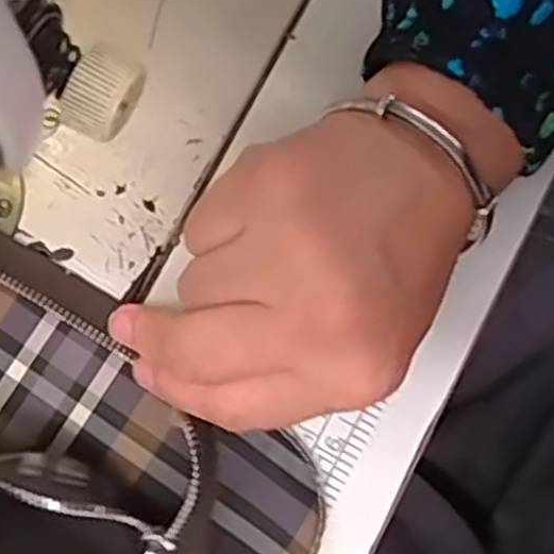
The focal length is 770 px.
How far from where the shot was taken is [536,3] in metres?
0.234

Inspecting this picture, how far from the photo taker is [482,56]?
0.242m

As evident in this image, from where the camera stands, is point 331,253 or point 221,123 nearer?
point 331,253

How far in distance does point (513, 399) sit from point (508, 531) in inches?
2.66

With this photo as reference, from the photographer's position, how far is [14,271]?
273 millimetres

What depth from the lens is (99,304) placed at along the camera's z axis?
0.912 feet

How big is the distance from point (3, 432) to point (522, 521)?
283mm

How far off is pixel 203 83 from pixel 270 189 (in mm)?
97

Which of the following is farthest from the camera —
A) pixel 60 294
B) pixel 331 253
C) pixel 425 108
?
pixel 60 294

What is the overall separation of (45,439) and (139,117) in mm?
124

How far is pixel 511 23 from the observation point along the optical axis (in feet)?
0.784

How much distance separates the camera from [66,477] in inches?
9.89

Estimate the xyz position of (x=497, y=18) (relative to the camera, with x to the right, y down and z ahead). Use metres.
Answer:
(0.064, -0.077, 0.240)

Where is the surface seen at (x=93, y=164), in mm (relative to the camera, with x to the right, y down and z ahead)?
(-70, -43, 284)

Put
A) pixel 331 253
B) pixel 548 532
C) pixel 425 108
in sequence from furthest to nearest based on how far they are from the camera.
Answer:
pixel 548 532, pixel 425 108, pixel 331 253

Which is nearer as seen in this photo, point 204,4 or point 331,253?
point 331,253

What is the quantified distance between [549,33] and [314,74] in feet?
0.296

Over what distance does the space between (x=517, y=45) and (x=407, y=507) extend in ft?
0.898

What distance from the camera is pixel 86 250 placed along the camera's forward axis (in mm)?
281

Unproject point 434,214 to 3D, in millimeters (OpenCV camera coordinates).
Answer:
(45, -19, 238)

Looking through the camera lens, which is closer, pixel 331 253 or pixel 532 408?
pixel 331 253

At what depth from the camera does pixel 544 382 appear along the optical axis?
0.446 metres

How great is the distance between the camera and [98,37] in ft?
0.943
